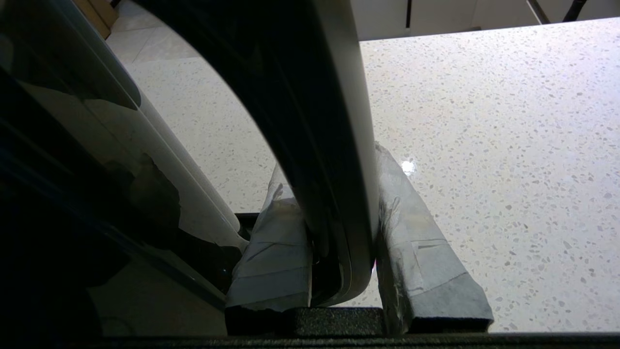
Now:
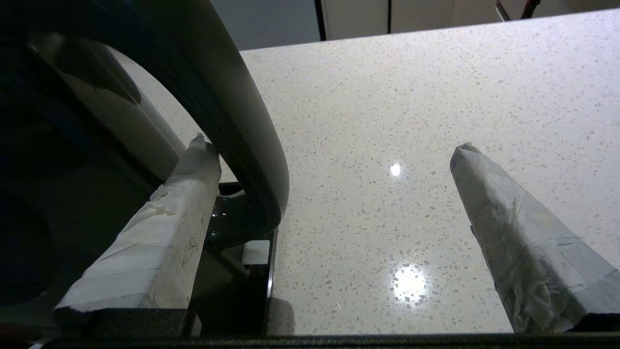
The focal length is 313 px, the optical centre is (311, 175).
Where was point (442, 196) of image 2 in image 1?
[530, 242]
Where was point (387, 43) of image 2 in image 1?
[440, 46]
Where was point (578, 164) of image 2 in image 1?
out of view
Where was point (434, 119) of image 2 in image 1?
[508, 142]
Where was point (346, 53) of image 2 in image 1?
[391, 57]
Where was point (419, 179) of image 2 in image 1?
[498, 218]
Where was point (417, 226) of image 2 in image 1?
[502, 281]
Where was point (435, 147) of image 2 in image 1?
[513, 177]
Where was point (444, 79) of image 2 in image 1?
[514, 91]
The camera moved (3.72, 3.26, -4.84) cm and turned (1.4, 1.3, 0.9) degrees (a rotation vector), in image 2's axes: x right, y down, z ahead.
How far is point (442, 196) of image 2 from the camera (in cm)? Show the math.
Match in image 1: (530, 242)
Lens distortion: small
With the camera's turn undone = (530, 242) rotated by (-1.4, -1.3, -0.9) degrees = (522, 246)
Disparity in x = 522 - 442 = 80 px
Pixels from centre = 522 - 311 = 211 px
Depth = (focal length * move right - pixels from centre * move ahead) / disparity = (313 * 3.72 - 211 * (-4.84)) / 80 = (1164.36 - (-1021.24)) / 80 = 2185.6 / 80 = 27.3 cm
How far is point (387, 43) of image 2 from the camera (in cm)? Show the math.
Match in image 1: (440, 46)
Lens distortion: small
With the camera's turn undone = (440, 46) rotated by (-1.4, -1.3, -0.9) degrees = (429, 54)
Disparity in x = 429 - 387 = 42 px
Pixels from centre = 429 - 311 = 118 px
Depth = (focal length * move right - pixels from centre * move ahead) / disparity = (313 * 3.72 - 118 * (-4.84)) / 42 = (1164.36 - (-571.12)) / 42 = 1735.48 / 42 = 41.3 cm
